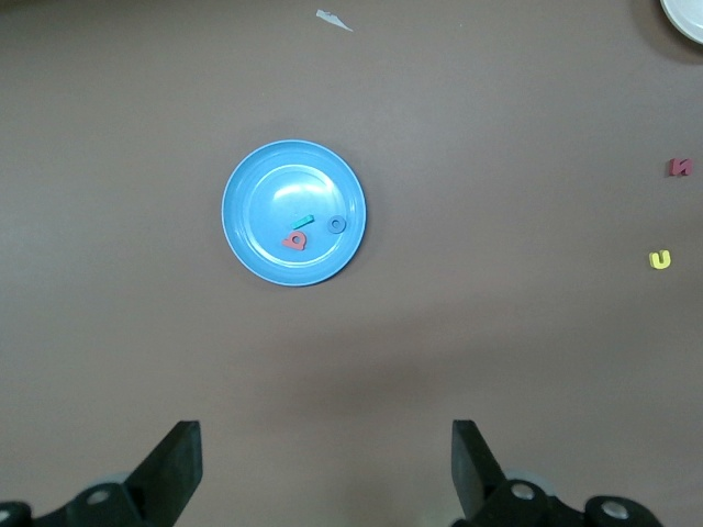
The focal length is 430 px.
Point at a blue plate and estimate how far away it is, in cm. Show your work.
Location: (293, 180)
Endpoints: (293, 139), (293, 286)
Apparent size = 286 − 139 = 147 px
Actual size ≈ 20.0 cm
Distance from the camera = focal length × actual size ÷ apparent size = 430 × 20.0 ÷ 147 = 58.5 cm
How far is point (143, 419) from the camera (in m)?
0.65
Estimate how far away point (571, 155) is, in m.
0.58
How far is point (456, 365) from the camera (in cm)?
61.7
